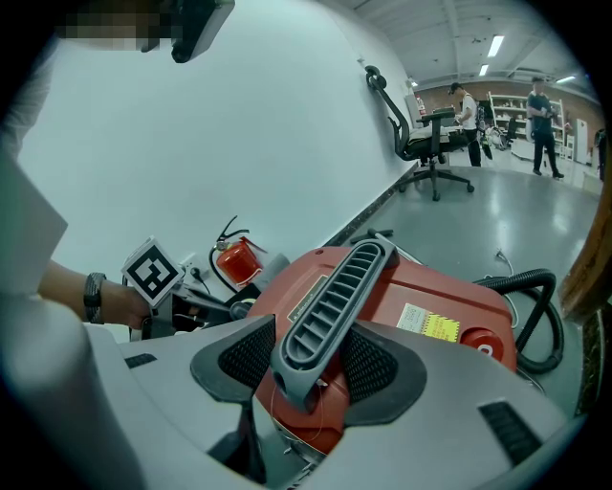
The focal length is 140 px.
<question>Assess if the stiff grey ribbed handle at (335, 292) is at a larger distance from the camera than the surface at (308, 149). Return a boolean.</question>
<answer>false</answer>
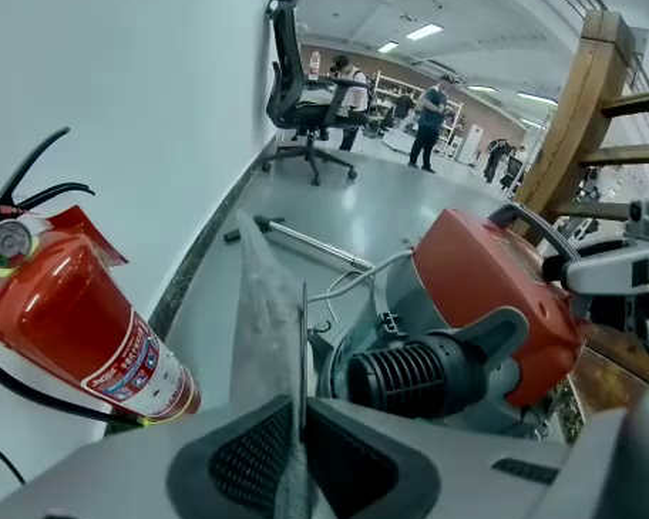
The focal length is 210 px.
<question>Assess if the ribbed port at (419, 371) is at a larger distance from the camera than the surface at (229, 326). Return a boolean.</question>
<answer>false</answer>
